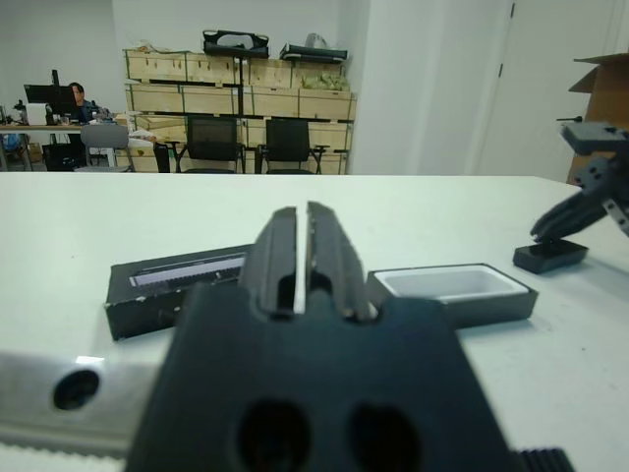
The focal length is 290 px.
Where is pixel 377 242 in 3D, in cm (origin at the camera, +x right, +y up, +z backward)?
(9.4, -0.6, -35.1)

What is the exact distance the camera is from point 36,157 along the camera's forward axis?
2171 mm

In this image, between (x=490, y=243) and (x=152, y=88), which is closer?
(x=490, y=243)

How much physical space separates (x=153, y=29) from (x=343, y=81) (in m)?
1.390

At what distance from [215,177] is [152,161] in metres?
1.357

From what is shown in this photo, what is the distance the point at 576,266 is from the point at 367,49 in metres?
1.738

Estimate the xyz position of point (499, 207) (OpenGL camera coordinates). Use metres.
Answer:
(0.343, 0.051, -0.497)

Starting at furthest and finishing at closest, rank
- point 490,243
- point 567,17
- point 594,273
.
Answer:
point 567,17
point 490,243
point 594,273

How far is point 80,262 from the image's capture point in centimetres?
28.2

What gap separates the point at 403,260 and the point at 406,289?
0.308 ft

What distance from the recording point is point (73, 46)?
240.7cm

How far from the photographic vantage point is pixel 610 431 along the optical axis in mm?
138

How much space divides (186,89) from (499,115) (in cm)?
188.5

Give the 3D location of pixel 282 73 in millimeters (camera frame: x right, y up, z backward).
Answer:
(-110, 1018, -1792)

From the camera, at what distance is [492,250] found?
34.1cm

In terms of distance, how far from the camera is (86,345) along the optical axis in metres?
0.185

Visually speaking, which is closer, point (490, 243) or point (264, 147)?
point (490, 243)

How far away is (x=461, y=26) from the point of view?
1.610 metres

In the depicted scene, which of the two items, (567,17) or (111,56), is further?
(111,56)

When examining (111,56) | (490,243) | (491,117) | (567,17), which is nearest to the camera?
(490,243)

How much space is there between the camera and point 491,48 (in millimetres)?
1654

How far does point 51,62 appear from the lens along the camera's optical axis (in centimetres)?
241.9

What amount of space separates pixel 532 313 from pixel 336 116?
1.874 m
